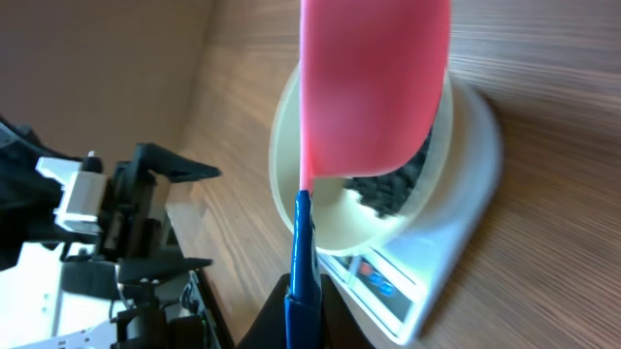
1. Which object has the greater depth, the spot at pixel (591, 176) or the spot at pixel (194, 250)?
spot at pixel (194, 250)
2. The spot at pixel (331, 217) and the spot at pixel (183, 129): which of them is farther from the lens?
spot at pixel (183, 129)
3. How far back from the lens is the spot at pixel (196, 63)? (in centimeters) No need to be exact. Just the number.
88
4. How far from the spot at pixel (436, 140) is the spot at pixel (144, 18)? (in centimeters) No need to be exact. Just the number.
86
